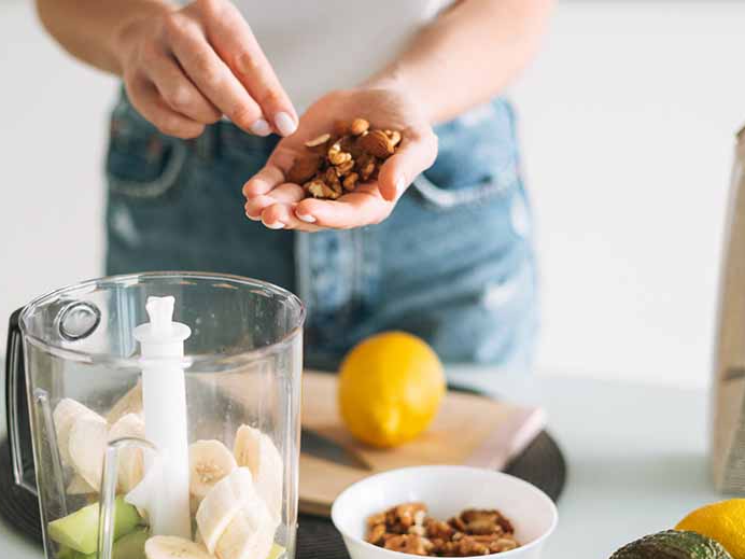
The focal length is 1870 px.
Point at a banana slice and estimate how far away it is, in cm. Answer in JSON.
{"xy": [262, 465], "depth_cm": 96.2}
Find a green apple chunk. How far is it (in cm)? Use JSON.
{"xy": [90, 526], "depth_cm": 95.4}
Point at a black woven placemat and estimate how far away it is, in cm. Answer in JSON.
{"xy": [309, 534], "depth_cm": 113.6}
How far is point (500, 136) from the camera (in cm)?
153.1
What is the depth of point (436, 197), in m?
1.490
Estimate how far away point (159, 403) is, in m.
0.934
